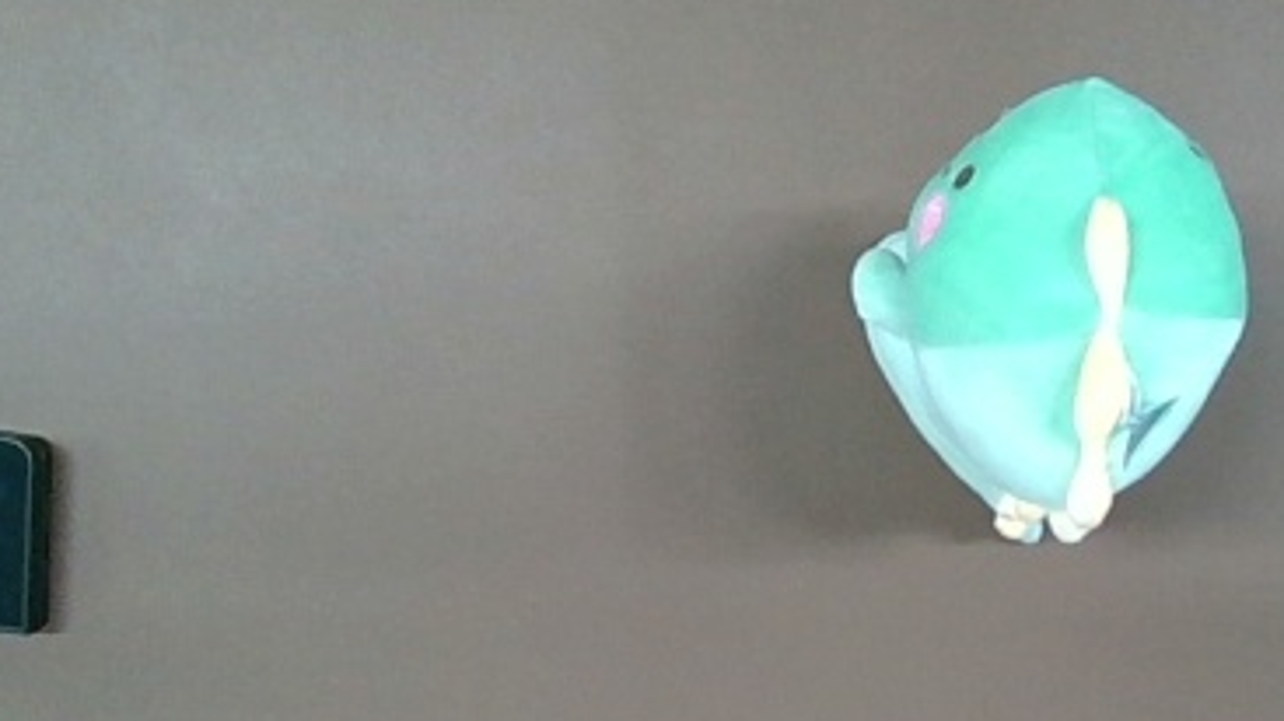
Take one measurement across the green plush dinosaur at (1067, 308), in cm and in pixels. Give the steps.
Real size ≈ 10.8 cm
Opposite edges: (935, 176), (1188, 429)
Size in the image = √((1188 − 935)² + (429 − 176)²) = 358 px
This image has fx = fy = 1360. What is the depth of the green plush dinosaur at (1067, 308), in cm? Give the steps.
Depth = focal length × real size ÷ size in the image = 1360 × 10.8 ÷ 358 = 41.0 cm
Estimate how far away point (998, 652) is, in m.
0.581
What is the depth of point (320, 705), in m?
0.590
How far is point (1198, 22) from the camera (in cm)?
53.9
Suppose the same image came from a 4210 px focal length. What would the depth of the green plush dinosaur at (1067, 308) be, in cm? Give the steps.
Depth = focal length × real size ÷ size in the image = 4210 × 10.8 ÷ 358 = 127.0 cm
